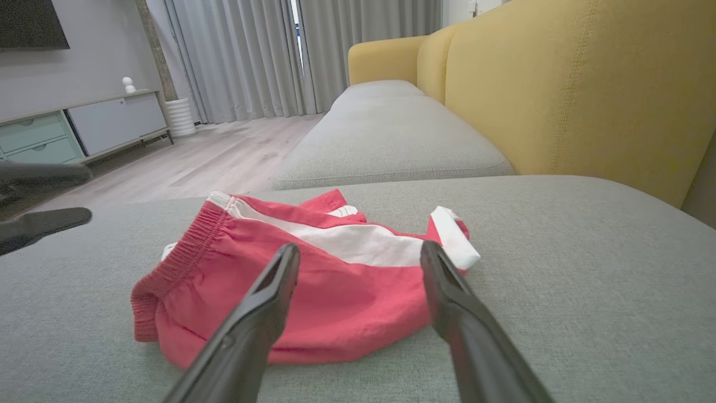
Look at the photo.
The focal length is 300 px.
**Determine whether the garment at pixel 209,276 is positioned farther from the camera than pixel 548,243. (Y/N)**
N

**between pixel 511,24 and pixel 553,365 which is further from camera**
Pixel 511,24

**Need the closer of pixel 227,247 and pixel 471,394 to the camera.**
Pixel 471,394

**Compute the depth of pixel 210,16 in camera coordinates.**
3456 mm

